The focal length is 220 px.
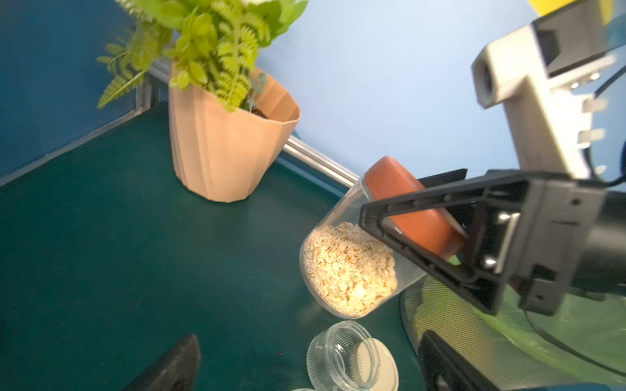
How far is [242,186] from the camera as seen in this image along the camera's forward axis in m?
0.365

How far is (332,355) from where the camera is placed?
26.6cm

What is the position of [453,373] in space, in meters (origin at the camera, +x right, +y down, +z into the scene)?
(0.047, 0.049, 0.071)

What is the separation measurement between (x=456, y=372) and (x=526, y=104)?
13.4 centimetres

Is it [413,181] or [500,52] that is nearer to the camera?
[500,52]

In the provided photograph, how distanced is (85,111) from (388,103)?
54.3 centimetres

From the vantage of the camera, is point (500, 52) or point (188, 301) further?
point (188, 301)

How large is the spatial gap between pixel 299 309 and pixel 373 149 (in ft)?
1.291

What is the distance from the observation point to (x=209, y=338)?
0.260m

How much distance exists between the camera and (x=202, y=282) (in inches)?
11.57

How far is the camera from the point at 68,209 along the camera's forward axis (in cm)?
26.9

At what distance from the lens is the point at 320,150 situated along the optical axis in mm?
556

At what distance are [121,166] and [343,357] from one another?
1.363 feet

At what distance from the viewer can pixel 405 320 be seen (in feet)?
1.391

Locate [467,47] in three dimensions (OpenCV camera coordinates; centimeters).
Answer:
(29.3, -28.4, 40.4)

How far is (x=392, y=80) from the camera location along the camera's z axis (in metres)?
0.447

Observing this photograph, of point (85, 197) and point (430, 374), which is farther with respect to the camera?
point (85, 197)
